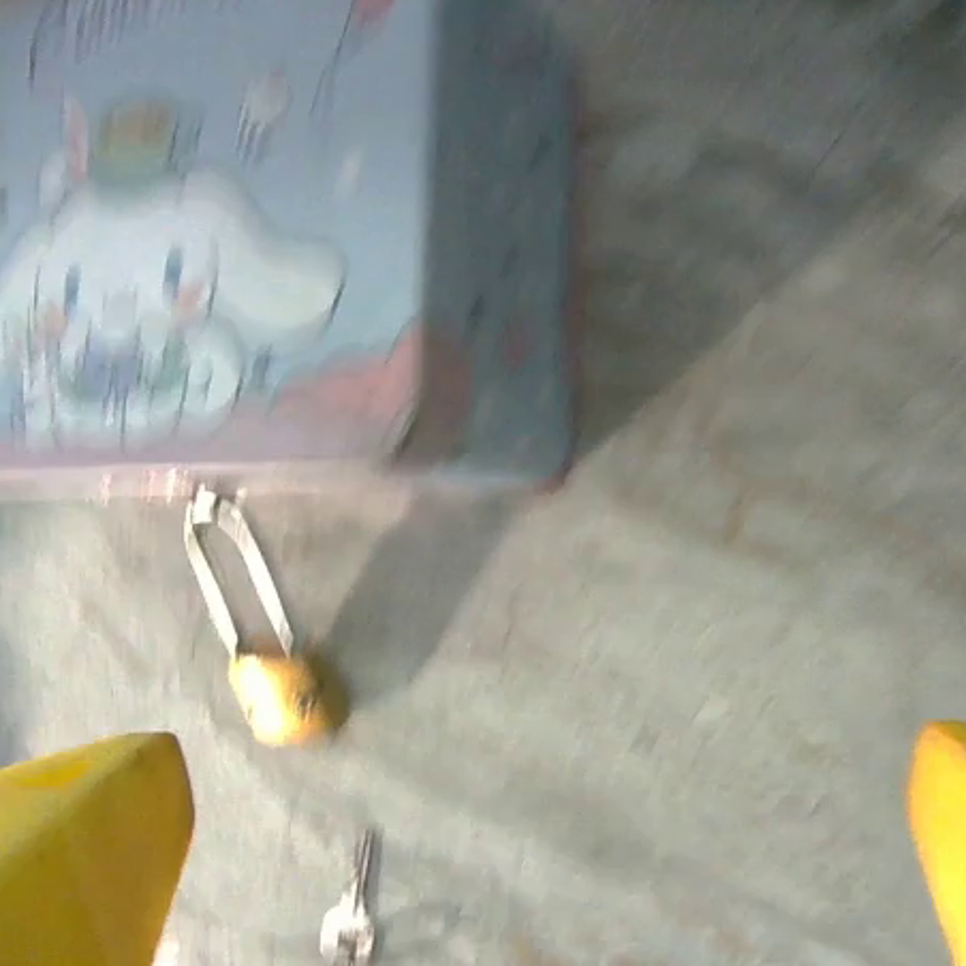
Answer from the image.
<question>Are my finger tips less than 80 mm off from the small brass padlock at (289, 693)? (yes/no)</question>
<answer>No</answer>
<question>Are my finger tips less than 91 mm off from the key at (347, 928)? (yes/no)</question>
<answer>No</answer>
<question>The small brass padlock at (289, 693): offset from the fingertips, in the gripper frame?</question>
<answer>69 mm to the left / 84 mm down / 108 mm forward</answer>
